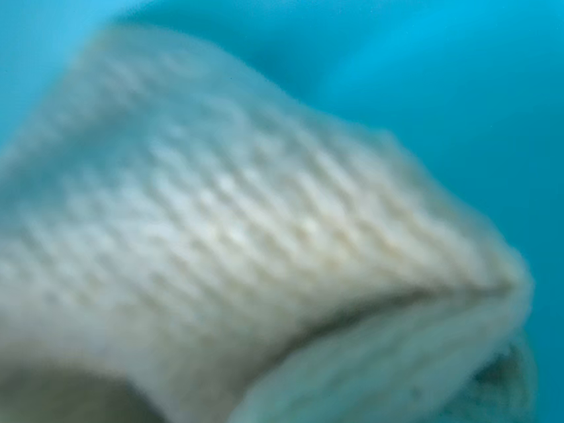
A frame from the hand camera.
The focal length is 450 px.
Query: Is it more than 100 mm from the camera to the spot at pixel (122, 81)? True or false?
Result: false
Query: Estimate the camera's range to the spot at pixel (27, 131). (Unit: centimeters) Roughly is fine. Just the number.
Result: 6
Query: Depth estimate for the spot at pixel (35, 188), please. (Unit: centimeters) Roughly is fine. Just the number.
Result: 6
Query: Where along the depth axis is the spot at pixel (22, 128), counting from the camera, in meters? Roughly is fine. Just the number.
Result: 0.06
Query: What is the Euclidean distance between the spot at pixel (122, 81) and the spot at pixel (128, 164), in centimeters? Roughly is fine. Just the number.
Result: 1
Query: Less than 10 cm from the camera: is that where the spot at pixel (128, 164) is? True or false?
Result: true
